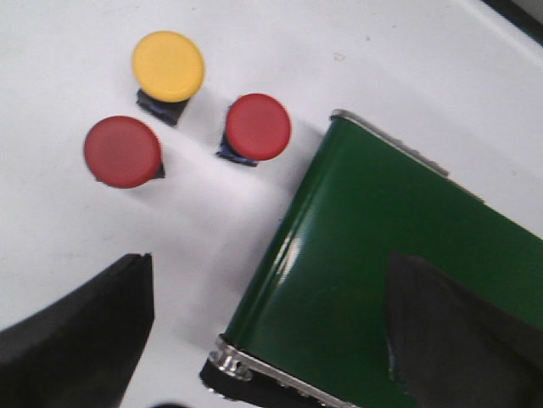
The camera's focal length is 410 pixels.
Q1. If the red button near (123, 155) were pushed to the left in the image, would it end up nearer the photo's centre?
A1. No.

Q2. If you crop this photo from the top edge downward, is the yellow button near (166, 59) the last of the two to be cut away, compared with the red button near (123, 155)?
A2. No.

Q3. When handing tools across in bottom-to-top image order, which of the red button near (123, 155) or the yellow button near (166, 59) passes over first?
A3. The red button.

